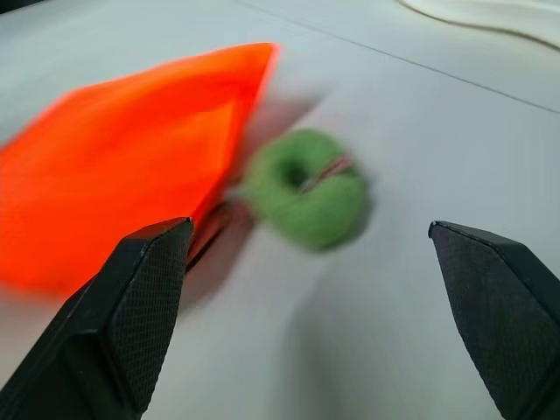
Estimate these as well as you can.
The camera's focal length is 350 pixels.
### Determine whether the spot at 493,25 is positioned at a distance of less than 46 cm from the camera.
yes

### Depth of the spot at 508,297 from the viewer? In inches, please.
roughly 2.6 in

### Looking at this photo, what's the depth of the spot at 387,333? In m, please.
roughly 0.127 m

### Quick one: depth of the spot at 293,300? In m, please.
roughly 0.144 m

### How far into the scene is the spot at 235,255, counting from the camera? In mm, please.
roughly 161 mm

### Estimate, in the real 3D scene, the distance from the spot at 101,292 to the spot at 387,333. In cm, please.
roughly 10.2 cm

